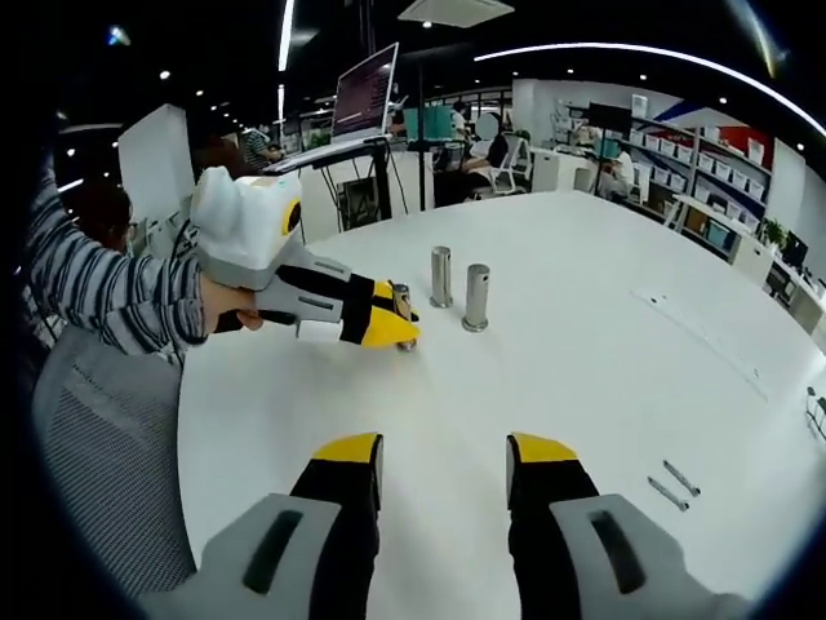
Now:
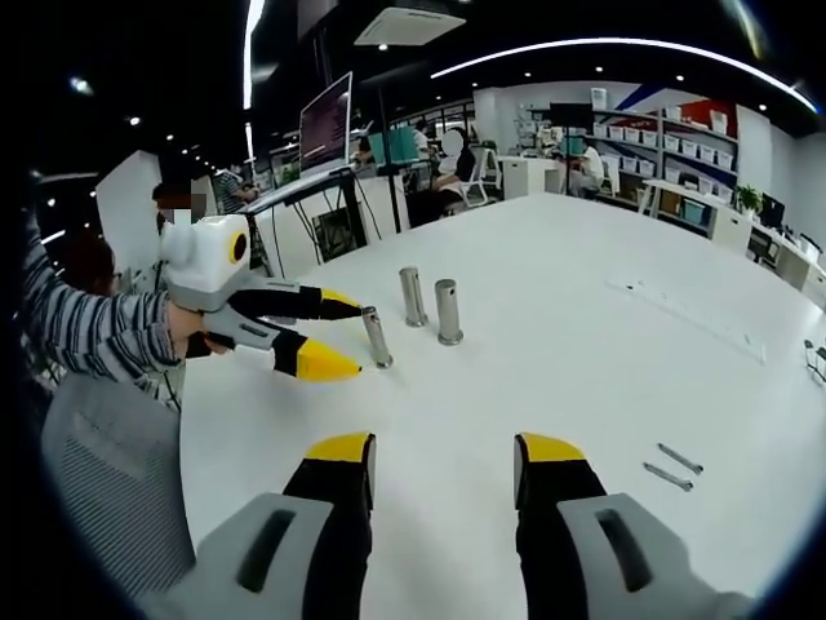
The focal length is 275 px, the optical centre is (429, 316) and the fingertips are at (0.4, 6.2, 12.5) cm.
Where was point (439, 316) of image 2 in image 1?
[467, 301]
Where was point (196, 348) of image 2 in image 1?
[227, 323]
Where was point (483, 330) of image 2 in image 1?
[508, 320]
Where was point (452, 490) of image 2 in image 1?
[458, 487]
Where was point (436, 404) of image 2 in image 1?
[455, 394]
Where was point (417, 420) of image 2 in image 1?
[434, 409]
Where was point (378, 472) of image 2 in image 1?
[386, 472]
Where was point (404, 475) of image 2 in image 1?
[408, 468]
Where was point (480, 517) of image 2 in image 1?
[479, 515]
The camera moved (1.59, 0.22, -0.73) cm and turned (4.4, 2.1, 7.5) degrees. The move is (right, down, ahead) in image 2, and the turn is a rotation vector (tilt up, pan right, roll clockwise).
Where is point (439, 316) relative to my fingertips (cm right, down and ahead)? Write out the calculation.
Match in image 1: (467, 301)
Lens distortion: small
Corrected for the turn = (467, 301) rotated by (-4.4, -2.1, -7.5) degrees = (456, 318)
Parallax in x = 456 − 439 = 17 px
Pixels from centre = 456 − 429 = 27 px
Depth = (focal length × move right − pixels from centre × move ahead) ÷ parallax = (275 × 1.59 − 27 × (-0.73)) ÷ 17 = (437.25 − (-19.71)) ÷ 17 = 456.96 ÷ 17 = 26.9 cm
Right of the camera = (x − centre x) × depth ÷ focal length = (439 − 429) × 26.9 ÷ 275 = 1.0 cm
Down from the camera = (y − centre y) × depth ÷ focal length = (316 − 316) × 26.9 ÷ 275 = 0.0 cm
From the fingertips = (right, down, depth) − fingertips = (1.0, 0.0, 26.9) − (0.4, 6.2, 12.5) = (0.6, -6.2, 14.4) cm
Would the fingertips close on that exact spot? no
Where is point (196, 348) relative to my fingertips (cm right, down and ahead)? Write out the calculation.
Match in image 1: (227, 323)
Lens distortion: too large to triangulate
Depth ≈ 18.0 cm
Right of the camera ≈ -21.1 cm
Down from the camera ≈ 2.9 cm
From the fingertips = (right, down, depth) − fingertips = (-21.1, 2.9, 18.0) − (0.4, 6.2, 12.5) = (-21.5, -3.3, 5.5) cm
Would the fingertips close on that exact spot? no
